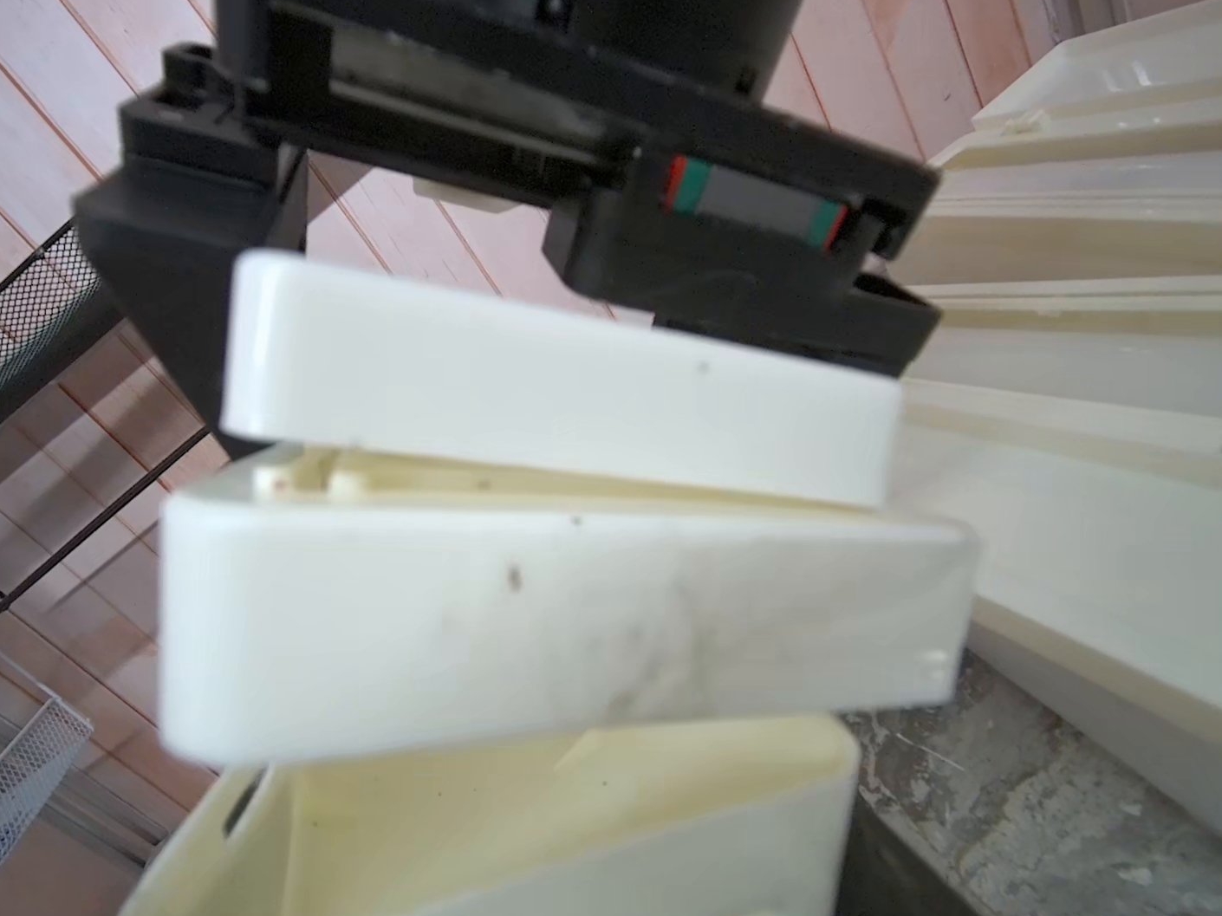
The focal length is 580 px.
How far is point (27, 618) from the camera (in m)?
0.520
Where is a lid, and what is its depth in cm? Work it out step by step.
Location: (559, 374)
Edges: (229, 340), (897, 427)
Apparent span = √((897 - 229)² + (427 - 340)²) = 674 px
Actual span ≈ 6.7 cm
Depth = focal length · actual span / apparent span = 580 · 6.7 / 674 = 5.8 cm
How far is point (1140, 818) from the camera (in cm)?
18.0
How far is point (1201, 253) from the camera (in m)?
0.230
